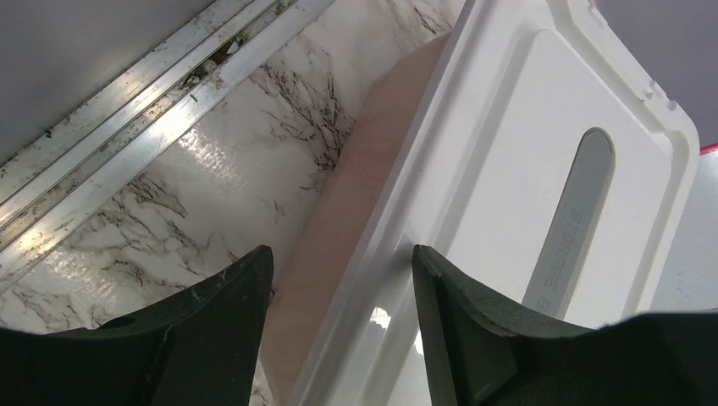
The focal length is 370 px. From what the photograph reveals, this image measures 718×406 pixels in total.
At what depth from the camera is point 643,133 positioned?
22.5 centimetres

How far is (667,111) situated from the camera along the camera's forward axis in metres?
0.228

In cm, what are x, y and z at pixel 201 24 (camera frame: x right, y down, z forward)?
(-12.1, -13.6, 27.2)

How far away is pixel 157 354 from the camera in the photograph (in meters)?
0.062

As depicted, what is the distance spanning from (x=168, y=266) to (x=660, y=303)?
521 mm

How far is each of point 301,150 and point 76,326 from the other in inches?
7.52

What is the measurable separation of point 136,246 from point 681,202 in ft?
1.179

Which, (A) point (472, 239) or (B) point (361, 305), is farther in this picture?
(A) point (472, 239)

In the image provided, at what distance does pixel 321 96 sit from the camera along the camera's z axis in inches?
11.65

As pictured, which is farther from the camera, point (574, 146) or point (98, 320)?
point (98, 320)

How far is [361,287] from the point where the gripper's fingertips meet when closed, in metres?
0.016

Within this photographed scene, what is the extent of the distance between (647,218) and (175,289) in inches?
12.47

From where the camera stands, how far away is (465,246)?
168mm

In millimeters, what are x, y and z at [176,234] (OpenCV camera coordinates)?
(-130, 19, 255)

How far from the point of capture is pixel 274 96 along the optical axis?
0.278 meters

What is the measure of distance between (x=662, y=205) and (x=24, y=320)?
405 millimetres

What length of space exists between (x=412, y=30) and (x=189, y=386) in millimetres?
334

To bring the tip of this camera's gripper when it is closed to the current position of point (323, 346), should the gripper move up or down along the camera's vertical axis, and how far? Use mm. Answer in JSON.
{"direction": "down", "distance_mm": 38}

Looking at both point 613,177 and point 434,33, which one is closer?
point 613,177

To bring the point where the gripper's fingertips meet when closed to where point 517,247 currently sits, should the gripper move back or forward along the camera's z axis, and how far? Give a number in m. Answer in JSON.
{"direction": "forward", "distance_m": 0.033}

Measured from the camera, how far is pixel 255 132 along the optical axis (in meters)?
0.274

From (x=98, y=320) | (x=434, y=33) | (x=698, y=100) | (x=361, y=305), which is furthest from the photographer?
(x=698, y=100)

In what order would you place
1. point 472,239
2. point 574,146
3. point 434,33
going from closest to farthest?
point 472,239
point 574,146
point 434,33

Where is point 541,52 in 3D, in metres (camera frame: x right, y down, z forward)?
(0.091, -0.079, 0.186)

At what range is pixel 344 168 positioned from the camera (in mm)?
286

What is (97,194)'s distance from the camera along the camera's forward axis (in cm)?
23.7

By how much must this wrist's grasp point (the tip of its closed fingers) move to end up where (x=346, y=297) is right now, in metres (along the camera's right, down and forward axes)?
(0.001, 0.018, 0.003)
